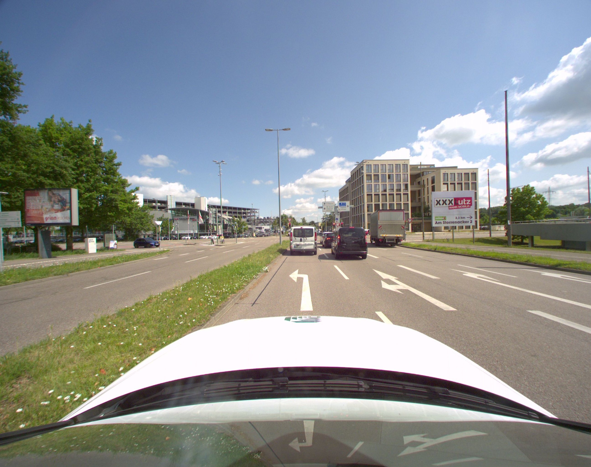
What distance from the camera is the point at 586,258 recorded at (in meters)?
9.96

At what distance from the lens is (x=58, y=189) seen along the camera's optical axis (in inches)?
786

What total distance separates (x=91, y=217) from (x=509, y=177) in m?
47.0

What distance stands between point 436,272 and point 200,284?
27.0ft

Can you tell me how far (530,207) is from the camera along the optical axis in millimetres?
31229

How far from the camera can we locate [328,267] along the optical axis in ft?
31.5

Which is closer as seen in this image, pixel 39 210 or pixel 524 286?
pixel 524 286

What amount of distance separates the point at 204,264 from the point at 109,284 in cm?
425

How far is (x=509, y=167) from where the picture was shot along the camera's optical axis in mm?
16158

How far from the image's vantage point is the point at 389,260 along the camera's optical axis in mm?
12167

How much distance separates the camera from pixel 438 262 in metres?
11.0

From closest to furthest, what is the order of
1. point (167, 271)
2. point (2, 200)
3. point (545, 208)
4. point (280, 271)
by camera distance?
point (280, 271) → point (167, 271) → point (2, 200) → point (545, 208)

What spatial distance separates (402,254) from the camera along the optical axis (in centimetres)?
1482

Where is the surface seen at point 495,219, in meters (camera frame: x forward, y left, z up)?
(35.12, -31.17, 1.92)

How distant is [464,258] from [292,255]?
9.99 meters

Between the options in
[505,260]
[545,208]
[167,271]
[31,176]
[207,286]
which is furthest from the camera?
[545,208]

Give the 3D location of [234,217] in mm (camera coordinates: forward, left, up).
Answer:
(65903, 19258, 4231)

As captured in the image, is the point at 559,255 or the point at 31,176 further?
the point at 31,176

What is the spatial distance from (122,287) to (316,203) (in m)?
33.2

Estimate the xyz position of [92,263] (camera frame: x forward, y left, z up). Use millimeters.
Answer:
(11967, 11208, -1693)

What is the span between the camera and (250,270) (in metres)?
7.59

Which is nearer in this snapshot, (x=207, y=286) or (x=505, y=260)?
(x=207, y=286)

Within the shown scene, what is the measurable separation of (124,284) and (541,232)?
2842 cm
